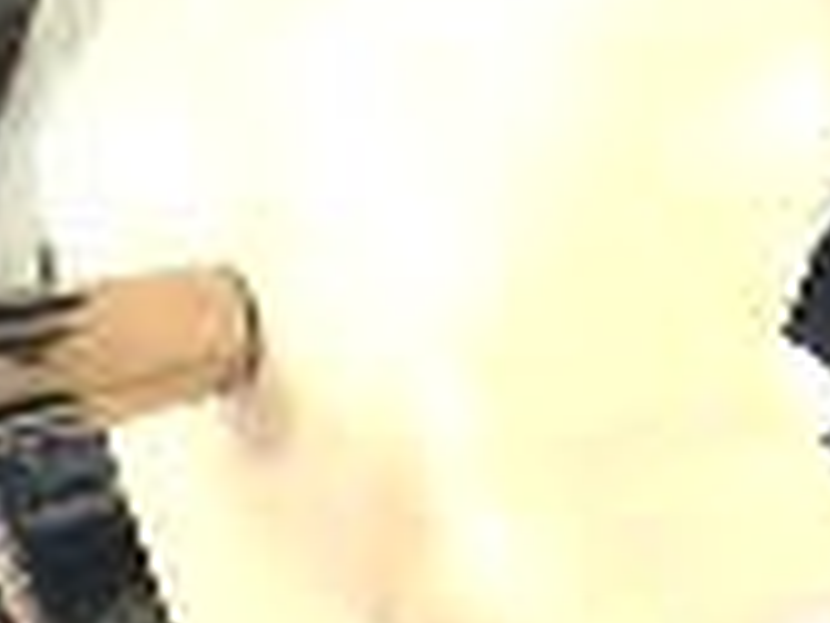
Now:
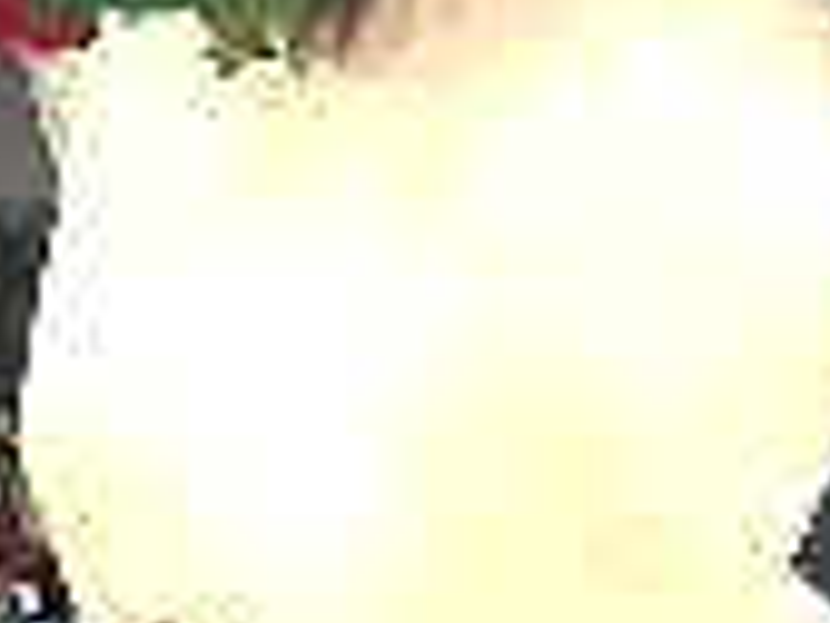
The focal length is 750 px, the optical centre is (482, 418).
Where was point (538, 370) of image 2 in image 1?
out of view
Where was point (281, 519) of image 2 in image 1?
[405, 110]
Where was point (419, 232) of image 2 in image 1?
out of view
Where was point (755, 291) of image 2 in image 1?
out of view
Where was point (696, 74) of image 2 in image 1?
out of view
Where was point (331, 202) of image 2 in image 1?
out of view
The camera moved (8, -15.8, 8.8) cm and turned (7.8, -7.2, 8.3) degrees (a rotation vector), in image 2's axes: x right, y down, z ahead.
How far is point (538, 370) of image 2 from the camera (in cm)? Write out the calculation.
Same point in image 1: out of view, so can't triangulate
Estimated depth ~ 20.7 cm
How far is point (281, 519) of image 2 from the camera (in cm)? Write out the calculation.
Same point in image 1: (405, 110)
Lens distortion: too large to triangulate
Estimated depth ~ 33.7 cm
